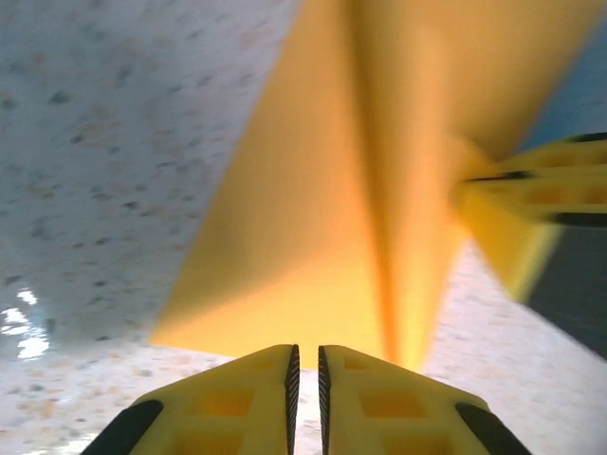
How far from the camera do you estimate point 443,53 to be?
114mm

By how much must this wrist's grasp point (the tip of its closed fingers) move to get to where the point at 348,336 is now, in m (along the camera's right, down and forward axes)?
(0.015, 0.006, 0.042)

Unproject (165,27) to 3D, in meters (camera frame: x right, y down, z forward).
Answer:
(-0.030, -0.044, 0.080)

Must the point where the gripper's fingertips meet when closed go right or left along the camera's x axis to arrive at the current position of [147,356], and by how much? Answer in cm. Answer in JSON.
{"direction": "left", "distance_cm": 4.5}

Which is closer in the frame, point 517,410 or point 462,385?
point 462,385

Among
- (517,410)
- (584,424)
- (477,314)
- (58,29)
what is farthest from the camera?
(584,424)

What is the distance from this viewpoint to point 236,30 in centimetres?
8.7

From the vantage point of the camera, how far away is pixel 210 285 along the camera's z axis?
0.344 feet

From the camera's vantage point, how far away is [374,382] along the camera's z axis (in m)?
0.069

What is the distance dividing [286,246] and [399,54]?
6.6 centimetres

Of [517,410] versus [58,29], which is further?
[517,410]

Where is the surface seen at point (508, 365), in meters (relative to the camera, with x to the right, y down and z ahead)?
(0.110, 0.074, 0.195)

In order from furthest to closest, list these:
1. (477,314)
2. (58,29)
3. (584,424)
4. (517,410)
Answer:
(584,424), (517,410), (477,314), (58,29)

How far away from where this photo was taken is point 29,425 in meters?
0.095

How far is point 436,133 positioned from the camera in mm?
123

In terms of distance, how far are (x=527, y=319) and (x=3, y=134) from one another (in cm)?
22.0

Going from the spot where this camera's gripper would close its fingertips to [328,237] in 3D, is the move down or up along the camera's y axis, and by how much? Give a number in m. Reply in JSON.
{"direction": "up", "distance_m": 0.031}

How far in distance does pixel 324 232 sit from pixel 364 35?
0.057 metres

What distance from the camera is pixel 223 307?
0.109 metres

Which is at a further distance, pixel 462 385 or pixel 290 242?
pixel 462 385

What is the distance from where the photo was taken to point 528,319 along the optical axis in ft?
0.619

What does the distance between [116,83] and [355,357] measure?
7.9cm

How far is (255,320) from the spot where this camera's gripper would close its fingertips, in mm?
28

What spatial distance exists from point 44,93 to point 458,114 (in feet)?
0.384

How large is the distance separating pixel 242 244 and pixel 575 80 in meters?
0.146

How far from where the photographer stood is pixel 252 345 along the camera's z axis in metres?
0.118

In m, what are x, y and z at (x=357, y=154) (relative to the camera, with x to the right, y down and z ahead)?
(0.016, -0.022, 0.112)
